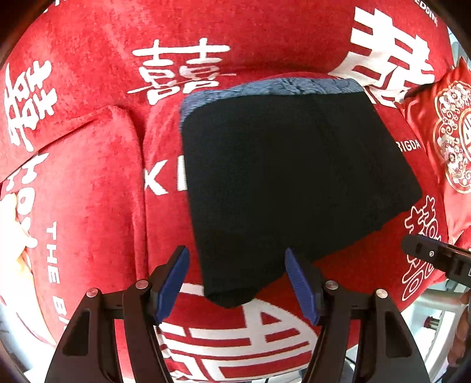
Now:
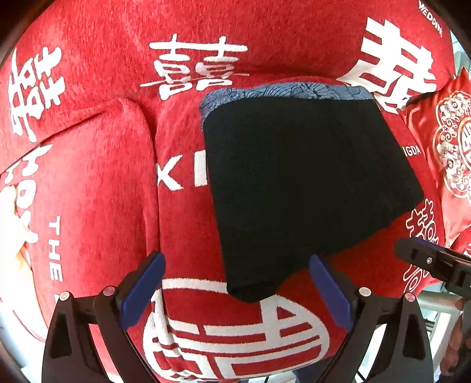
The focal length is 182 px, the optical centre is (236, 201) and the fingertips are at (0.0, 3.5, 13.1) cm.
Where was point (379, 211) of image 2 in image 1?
[372, 211]
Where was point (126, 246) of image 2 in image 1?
[116, 250]
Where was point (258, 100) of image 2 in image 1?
[234, 100]
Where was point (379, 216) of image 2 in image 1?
[372, 216]
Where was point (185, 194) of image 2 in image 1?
[169, 198]
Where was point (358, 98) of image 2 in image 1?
[347, 91]
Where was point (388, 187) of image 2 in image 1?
[380, 186]
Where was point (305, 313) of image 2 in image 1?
[292, 319]
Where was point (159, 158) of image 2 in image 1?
[146, 163]
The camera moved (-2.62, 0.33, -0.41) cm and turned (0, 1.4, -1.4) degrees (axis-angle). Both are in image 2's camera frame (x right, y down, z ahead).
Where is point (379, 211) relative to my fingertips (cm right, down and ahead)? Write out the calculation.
In image 1: (372, 211)
Lens distortion: too large to triangulate
Depth ~ 13.9 cm
Right of the camera ~ 14.1 cm
Down from the camera ~ 1.0 cm
Offset = (right, down, depth) - fingertips = (14.1, 1.0, 13.9) - (0.0, 3.5, 13.1) = (14.1, -2.5, 0.8) cm
Between the fingers? no
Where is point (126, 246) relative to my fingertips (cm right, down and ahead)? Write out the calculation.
In image 1: (116, 250)
Lens distortion: too large to triangulate
Depth ~ 20.3 cm
Right of the camera ~ -14.6 cm
Down from the camera ~ 6.0 cm
Offset = (right, down, depth) - fingertips = (-14.6, 6.0, 20.3) - (0.0, 3.5, 13.1) = (-14.6, 2.5, 7.2) cm
Between the fingers? no
